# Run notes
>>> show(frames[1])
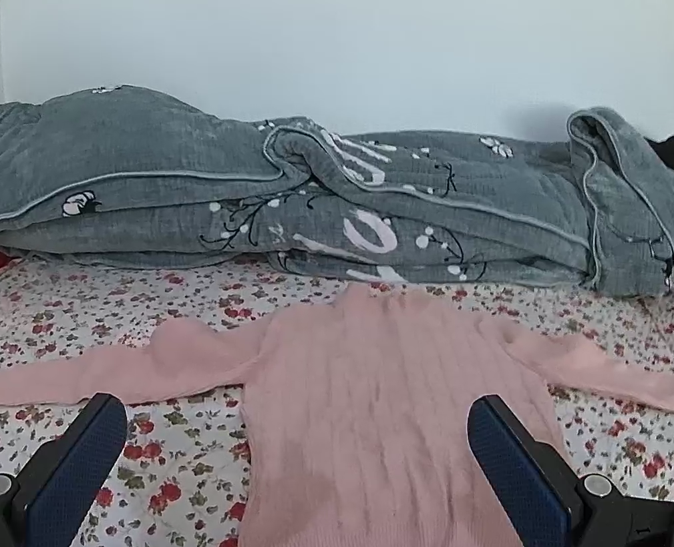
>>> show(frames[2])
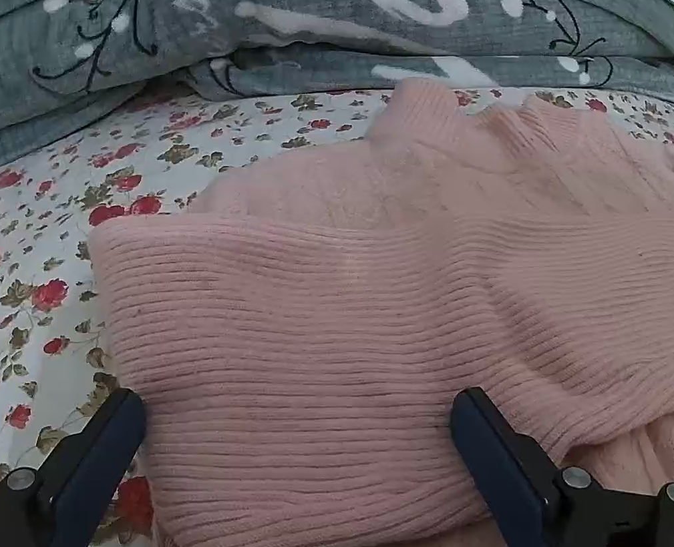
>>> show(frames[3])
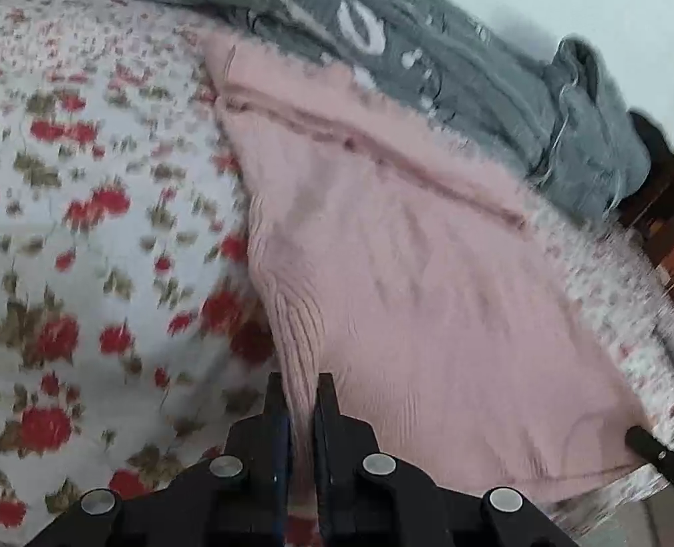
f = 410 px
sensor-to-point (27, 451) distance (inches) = 4.4
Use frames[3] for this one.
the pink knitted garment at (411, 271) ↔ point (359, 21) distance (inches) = 18.0
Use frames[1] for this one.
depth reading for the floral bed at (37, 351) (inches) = 18.4
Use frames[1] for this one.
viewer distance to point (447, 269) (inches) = 28.1
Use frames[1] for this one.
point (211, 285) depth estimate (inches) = 26.6
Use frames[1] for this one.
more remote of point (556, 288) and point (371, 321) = point (556, 288)
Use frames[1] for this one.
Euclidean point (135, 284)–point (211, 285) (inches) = 5.5
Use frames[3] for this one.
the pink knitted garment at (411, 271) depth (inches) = 9.9
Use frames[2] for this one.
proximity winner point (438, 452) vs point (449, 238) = point (438, 452)
